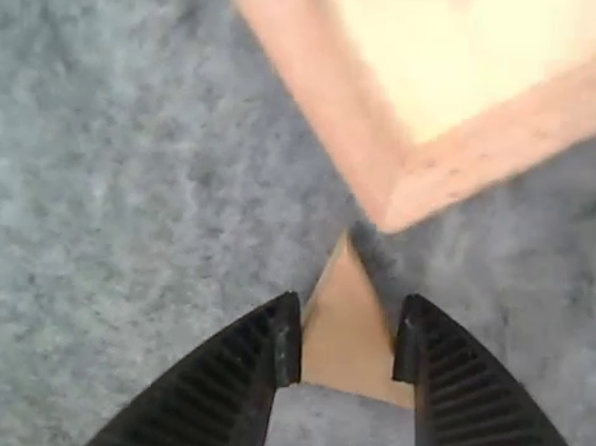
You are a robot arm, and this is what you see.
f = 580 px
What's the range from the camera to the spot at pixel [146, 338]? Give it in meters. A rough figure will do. 0.14 m.
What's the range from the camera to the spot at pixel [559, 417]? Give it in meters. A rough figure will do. 0.14 m.
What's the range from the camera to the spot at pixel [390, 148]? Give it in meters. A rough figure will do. 0.11 m.
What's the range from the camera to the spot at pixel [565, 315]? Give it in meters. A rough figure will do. 0.13 m.
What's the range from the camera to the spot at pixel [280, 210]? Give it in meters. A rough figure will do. 0.12 m.
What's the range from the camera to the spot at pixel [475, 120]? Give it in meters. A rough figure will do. 0.11 m.
